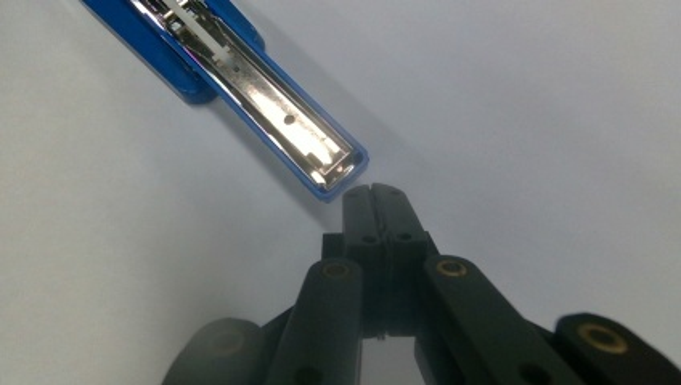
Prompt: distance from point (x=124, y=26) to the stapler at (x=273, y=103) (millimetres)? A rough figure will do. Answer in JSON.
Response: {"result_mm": 99}

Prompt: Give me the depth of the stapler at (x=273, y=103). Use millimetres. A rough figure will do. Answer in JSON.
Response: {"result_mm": 132}

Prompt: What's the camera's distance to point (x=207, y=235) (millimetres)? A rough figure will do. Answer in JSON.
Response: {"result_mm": 158}

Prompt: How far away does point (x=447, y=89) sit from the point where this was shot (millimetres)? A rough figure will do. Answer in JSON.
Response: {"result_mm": 167}

